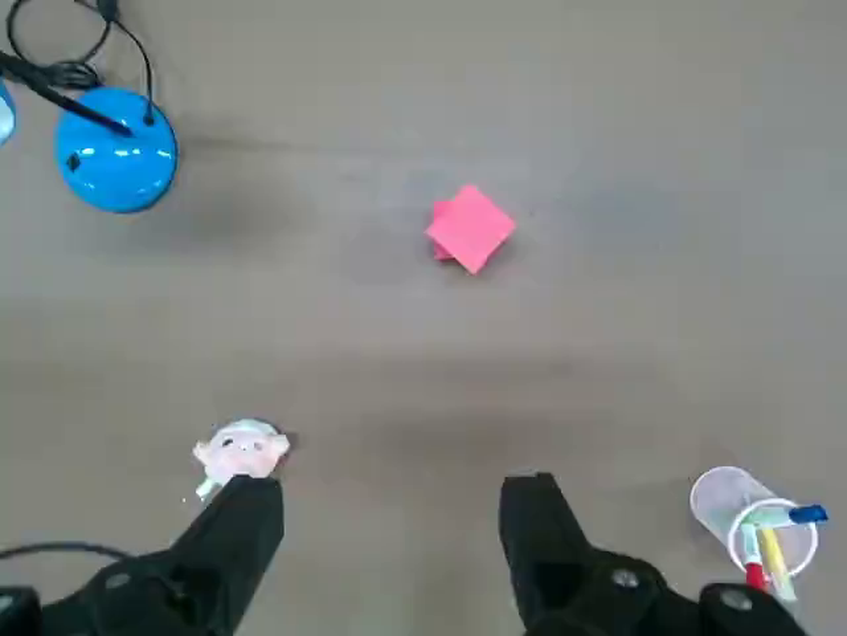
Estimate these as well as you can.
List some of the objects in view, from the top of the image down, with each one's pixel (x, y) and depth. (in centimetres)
1. blue desk lamp: [114, 149], 58.2 cm
2. pink sticky note pad: [471, 227], 47.8 cm
3. clear plastic cup: [721, 498], 60.5 cm

